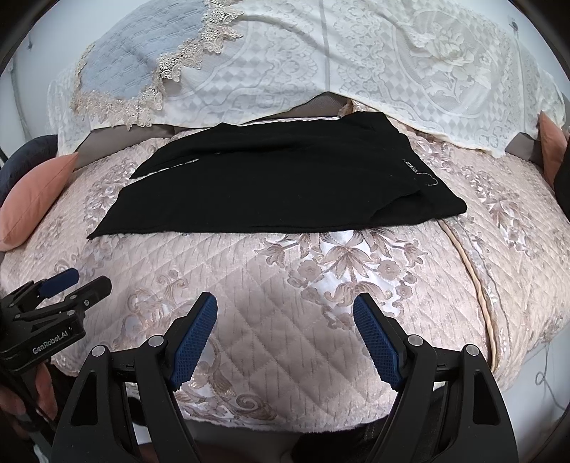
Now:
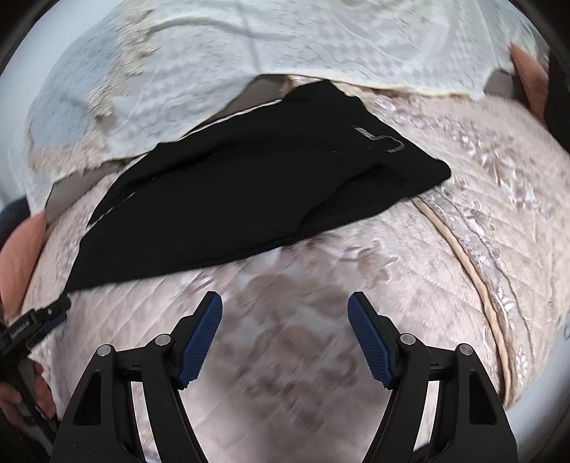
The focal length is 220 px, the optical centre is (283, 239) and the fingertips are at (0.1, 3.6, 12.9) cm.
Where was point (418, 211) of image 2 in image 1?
[441, 229]
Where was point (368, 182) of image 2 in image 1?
[409, 203]
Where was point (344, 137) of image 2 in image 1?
[395, 166]
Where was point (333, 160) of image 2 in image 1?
[389, 181]
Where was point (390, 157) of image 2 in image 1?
[428, 189]
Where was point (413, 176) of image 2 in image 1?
[441, 205]
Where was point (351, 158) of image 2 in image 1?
[402, 182]
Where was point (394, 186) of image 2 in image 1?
[427, 209]
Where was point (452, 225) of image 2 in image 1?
[462, 242]
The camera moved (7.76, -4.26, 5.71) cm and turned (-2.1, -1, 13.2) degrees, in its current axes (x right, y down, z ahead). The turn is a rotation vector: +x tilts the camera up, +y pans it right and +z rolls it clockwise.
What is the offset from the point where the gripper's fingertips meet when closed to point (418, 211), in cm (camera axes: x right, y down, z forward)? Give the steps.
Match in image 1: (441, 229)
Lens distortion: too large to triangulate
Depth by eye ≈ 16.3 cm
Right of the camera ≈ 11.7 cm
Down from the camera ≈ -2.4 cm
Offset = (right, down, depth) - fingertips = (11.7, -2.4, 16.3) - (0.1, 3.6, 12.9) = (11.6, -6.0, 3.4) cm
If I closed now, would that point be between the fingertips? no
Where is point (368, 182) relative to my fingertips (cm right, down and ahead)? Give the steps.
Match in image 1: (409, 203)
Lens distortion: too large to triangulate
Depth by eye ≈ 18.0 cm
Right of the camera ≈ 7.5 cm
Down from the camera ≈ -5.0 cm
Offset = (right, down, depth) - fingertips = (7.5, -5.0, 18.0) - (0.1, 3.6, 12.9) = (7.4, -8.6, 5.1) cm
If I closed now, would that point be between the fingertips? no
